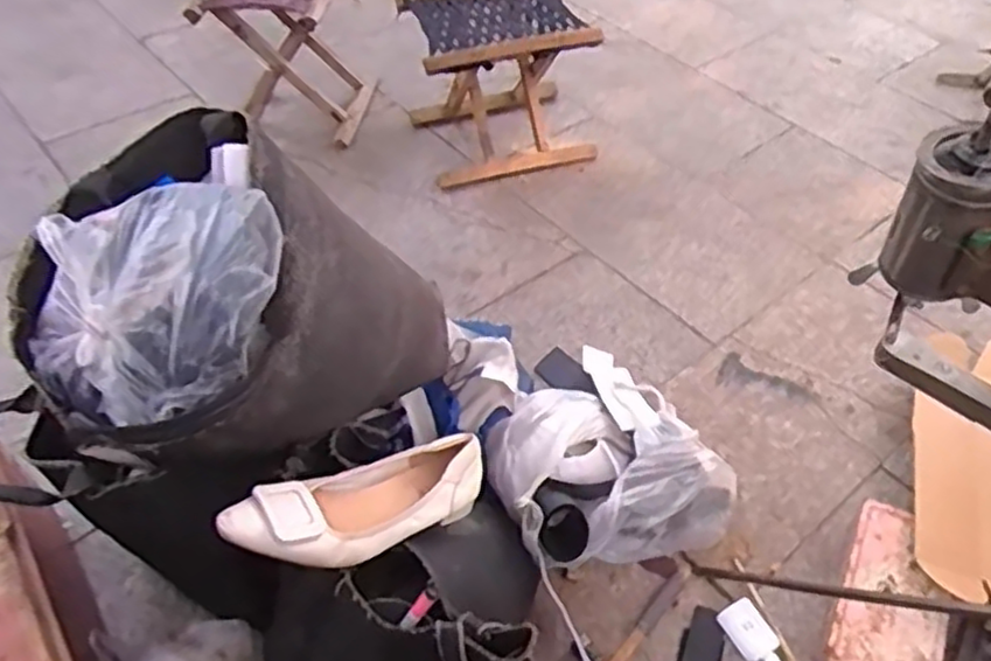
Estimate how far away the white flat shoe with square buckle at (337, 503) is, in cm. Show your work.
Endpoints: (218, 534), (483, 466)
Actual span ~ 25.2 cm
Span in the image = sqrt((483 - 218)**2 + (534 - 466)**2) = 274 px
Focal length ~ 770 px
Distance from the camera = focal length * actual span / span in the image = 770 * 25.2 / 274 = 70.8 cm
